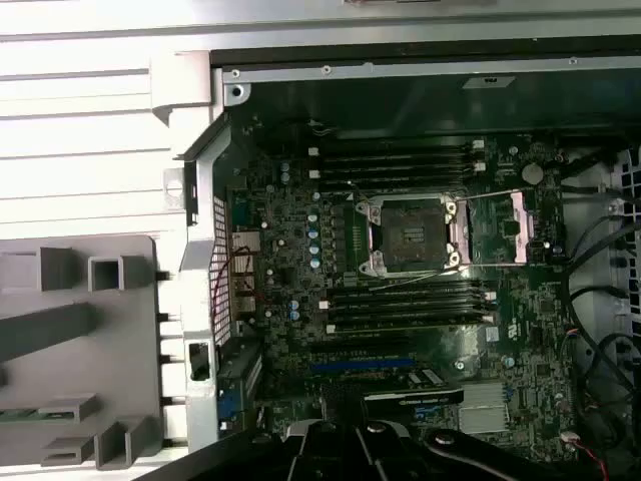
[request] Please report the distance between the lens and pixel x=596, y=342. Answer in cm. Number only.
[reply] 38
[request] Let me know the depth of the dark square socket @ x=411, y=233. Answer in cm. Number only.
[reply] 36
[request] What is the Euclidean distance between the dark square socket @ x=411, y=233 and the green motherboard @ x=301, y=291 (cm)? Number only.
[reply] 11
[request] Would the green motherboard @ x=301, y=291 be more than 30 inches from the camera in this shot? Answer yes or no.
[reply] no
